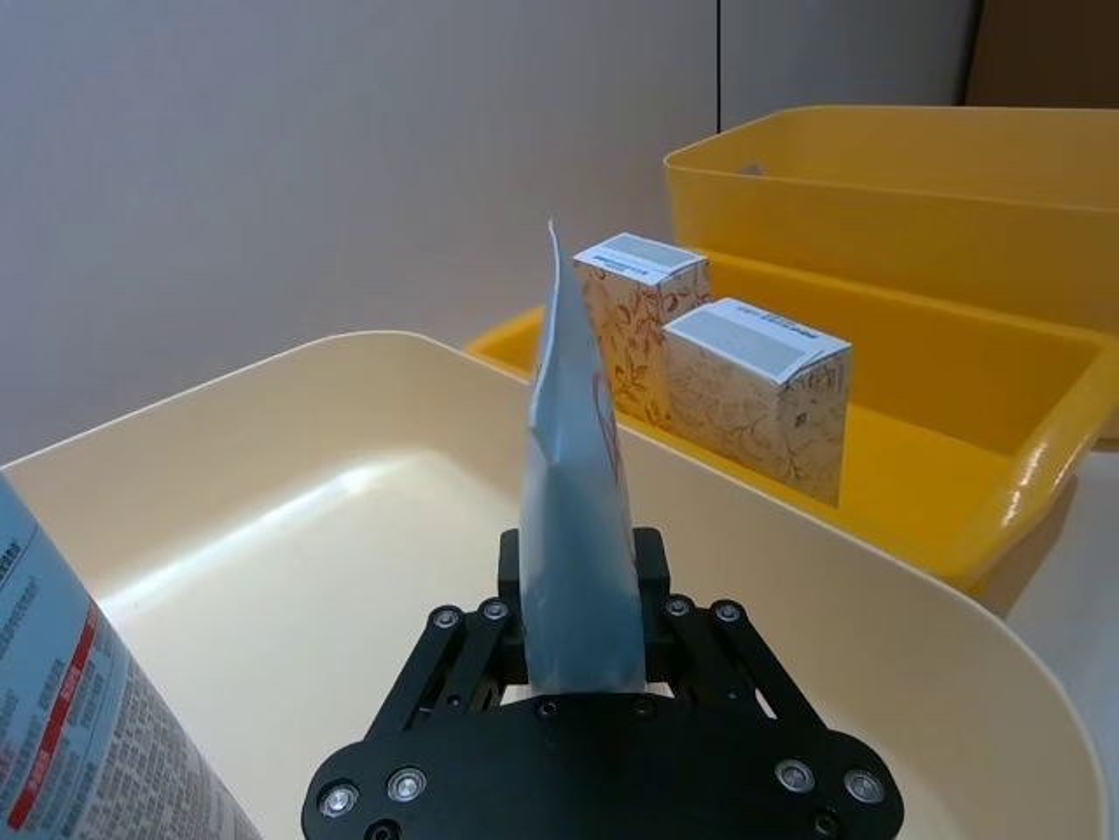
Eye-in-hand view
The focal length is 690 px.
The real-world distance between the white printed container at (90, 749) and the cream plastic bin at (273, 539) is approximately 9.1 in.
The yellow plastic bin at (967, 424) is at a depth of 13.3 in.
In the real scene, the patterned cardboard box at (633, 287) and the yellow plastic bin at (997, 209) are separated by 6.4 in, point to point.
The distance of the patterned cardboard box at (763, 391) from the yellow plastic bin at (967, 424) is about 6.7 in.
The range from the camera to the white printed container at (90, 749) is 4.8 in.
